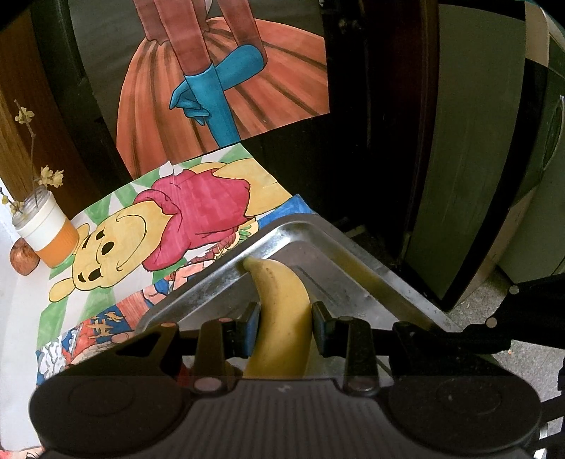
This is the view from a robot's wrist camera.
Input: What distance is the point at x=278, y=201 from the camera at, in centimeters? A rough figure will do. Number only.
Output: 29
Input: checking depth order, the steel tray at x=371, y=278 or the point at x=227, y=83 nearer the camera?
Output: steel tray at x=371, y=278
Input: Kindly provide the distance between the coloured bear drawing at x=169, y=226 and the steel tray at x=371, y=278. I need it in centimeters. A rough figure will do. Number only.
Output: 24
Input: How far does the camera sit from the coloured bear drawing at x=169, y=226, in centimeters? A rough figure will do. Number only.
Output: 30
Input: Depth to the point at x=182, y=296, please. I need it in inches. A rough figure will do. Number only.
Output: 8
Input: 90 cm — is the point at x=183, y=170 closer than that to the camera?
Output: Yes.
